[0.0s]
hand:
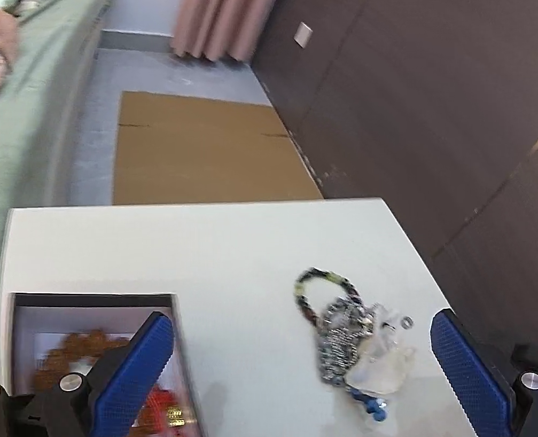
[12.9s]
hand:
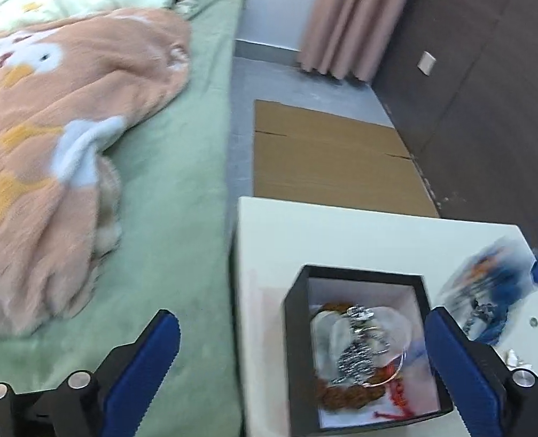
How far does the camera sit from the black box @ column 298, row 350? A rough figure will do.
21 cm.
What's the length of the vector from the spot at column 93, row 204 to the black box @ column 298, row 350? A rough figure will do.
20 cm.
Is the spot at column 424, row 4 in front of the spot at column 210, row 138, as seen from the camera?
No.
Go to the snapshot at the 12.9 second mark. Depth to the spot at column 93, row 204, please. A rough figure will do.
25 cm.
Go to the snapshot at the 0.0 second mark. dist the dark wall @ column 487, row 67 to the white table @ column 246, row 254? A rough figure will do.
70 cm.
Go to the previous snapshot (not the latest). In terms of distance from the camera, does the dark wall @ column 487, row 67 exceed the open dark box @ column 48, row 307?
Yes.
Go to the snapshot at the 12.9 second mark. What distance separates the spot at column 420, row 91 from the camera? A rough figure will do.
127 cm.
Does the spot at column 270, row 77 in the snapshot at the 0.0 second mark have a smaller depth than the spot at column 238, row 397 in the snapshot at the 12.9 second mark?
No.
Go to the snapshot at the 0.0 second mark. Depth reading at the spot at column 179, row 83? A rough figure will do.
135 cm.
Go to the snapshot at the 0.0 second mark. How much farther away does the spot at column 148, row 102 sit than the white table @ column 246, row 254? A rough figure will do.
88 cm.
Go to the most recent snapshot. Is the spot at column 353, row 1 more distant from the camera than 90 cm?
Yes.
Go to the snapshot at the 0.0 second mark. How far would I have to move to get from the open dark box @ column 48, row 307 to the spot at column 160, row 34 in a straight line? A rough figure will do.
169 cm.
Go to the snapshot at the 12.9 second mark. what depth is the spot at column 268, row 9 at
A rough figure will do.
144 cm.
